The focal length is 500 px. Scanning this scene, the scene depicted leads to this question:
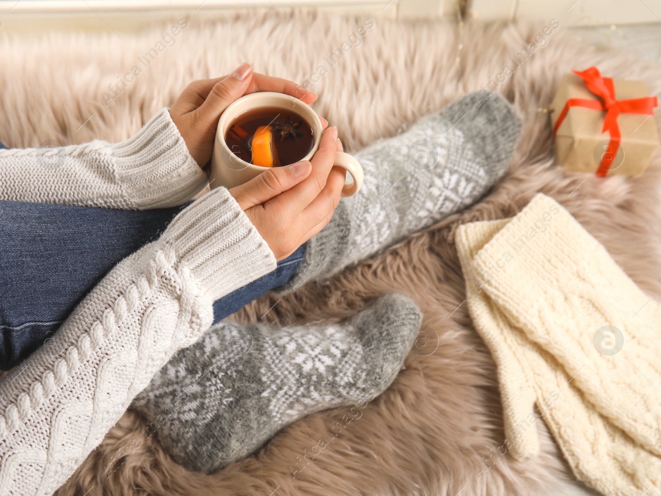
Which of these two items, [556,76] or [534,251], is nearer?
[534,251]

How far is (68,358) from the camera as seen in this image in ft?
1.75

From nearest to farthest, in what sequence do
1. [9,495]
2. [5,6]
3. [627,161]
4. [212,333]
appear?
[9,495] < [212,333] < [627,161] < [5,6]

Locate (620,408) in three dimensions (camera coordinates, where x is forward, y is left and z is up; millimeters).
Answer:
(729, -421, -234)

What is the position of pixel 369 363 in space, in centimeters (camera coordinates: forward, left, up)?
(75, -6, -17)

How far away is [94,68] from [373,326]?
740 millimetres

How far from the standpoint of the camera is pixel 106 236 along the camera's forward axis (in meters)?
0.62

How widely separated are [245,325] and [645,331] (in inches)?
24.9

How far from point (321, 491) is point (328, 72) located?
0.77 m

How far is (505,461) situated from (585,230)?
1.34 feet

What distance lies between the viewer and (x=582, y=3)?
1115mm

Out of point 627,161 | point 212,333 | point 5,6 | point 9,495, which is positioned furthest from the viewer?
point 5,6

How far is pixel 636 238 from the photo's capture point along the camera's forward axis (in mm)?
894

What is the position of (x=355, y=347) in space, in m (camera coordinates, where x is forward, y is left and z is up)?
(0.77, -0.04, -0.15)

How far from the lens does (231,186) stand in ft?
1.93

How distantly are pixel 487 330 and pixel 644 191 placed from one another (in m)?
0.41

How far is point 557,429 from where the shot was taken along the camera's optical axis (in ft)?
2.44

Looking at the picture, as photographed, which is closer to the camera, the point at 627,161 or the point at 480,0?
the point at 627,161

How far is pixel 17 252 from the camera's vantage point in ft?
1.85

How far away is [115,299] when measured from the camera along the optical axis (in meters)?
0.55

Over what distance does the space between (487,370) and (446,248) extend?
0.73 ft

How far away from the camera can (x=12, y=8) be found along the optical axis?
107cm

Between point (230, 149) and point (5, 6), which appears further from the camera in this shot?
point (5, 6)
